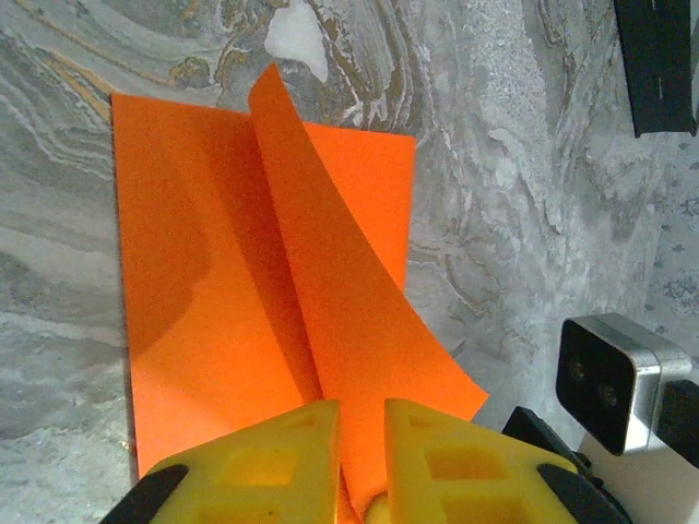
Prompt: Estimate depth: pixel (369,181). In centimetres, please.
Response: 14.2 centimetres, roughly.

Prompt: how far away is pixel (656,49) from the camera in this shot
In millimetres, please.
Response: Pixel (656,49) sits about 298 millimetres away.

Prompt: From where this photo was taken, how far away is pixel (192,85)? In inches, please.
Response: It's about 3.8 inches away.

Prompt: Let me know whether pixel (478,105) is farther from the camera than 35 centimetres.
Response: No

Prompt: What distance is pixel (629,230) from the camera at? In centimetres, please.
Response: Close to 41.7 centimetres.

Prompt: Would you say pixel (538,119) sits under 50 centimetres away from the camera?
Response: Yes

